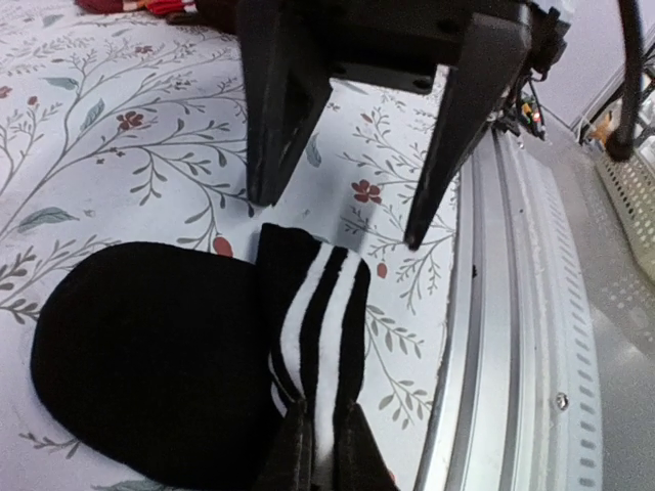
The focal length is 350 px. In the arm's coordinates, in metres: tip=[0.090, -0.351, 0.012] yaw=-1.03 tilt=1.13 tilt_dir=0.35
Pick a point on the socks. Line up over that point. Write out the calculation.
Socks: pixel (143, 348)
Going straight down, the gripper lands at: (309, 422)
Offset right in the image ≈ -0.055 m
Offset up in the image ≈ 0.015 m
Image right, in the arm's axes = (cos(yaw), sin(yaw)) = (cos(-1.03), sin(-1.03)) = (0.515, -0.857)
Image up, in the arm's axes = (-sin(yaw), cos(yaw)) = (0.857, 0.515)
Move = offset right * image right + offset up * image up = -0.055 * (0.515, -0.857) + 0.015 * (0.857, 0.515) = (-0.015, 0.055) m
New position = tip + move = (0.090, -0.351) + (-0.015, 0.055) = (0.075, -0.296) m
Distance to move = sqrt((-0.015)^2 + 0.055^2) = 0.057 m
Lined up to begin with (within 0.02 m)? 0.057 >= 0.02, so no
